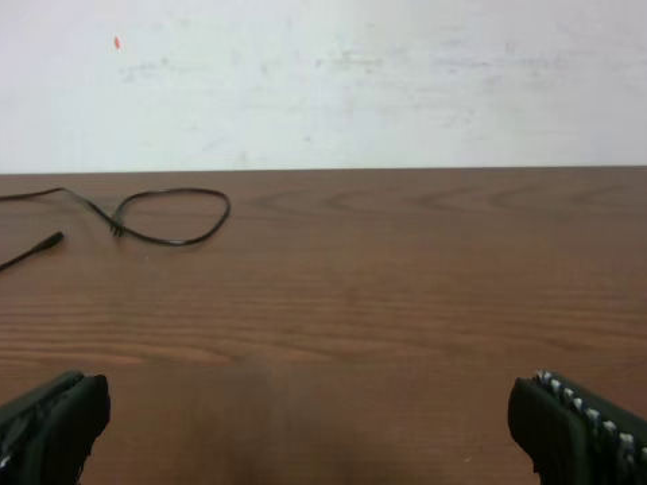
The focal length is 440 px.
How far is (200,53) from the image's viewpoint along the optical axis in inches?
20.96

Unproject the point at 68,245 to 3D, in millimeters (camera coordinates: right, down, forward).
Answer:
(-264, 3, 443)

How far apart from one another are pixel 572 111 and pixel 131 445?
632 mm

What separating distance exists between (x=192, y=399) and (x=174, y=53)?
0.427m

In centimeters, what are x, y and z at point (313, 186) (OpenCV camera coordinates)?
(-1.4, -7.2, 56.9)

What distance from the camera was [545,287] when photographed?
39.5cm

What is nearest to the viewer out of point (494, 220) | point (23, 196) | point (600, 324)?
point (600, 324)

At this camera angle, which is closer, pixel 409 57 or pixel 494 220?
pixel 494 220

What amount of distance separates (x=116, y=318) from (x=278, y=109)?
13.37 inches

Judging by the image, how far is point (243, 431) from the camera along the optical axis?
0.267 m

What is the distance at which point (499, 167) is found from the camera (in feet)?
2.055

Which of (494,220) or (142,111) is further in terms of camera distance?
(142,111)

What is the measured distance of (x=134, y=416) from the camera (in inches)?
10.79

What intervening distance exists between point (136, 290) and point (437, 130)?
429 millimetres

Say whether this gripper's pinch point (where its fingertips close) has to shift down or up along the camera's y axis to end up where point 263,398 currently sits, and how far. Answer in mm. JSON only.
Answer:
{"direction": "down", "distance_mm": 69}

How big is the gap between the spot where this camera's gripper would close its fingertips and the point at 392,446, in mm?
194

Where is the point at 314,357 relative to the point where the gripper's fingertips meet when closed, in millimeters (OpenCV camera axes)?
(-3, 50, 225)

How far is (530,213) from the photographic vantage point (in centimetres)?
51.1

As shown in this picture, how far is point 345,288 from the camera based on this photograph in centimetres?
38.9

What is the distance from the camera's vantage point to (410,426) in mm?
274

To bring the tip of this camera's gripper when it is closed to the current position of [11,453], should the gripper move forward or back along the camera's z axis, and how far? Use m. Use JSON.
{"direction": "back", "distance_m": 0.028}

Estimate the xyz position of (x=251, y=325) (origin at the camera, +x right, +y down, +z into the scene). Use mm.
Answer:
(-58, 66, 348)

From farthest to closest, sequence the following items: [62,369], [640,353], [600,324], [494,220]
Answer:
[494,220]
[600,324]
[640,353]
[62,369]

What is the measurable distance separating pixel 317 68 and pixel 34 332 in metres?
0.419

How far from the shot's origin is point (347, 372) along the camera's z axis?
309 mm

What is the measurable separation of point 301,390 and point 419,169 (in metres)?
0.411

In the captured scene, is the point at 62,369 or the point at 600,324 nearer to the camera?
the point at 62,369
